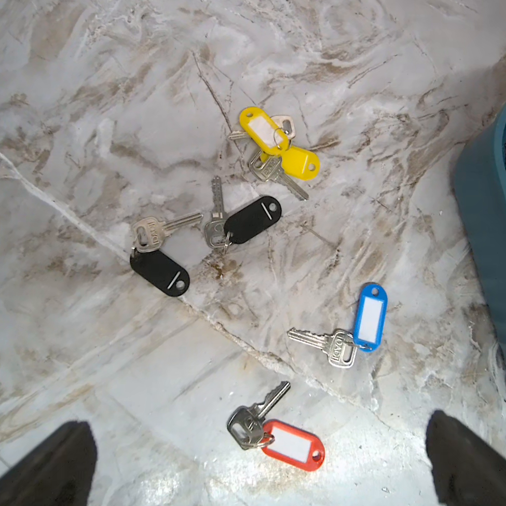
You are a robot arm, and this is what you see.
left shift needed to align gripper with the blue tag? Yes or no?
No.
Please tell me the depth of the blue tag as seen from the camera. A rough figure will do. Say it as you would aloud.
Ten inches.
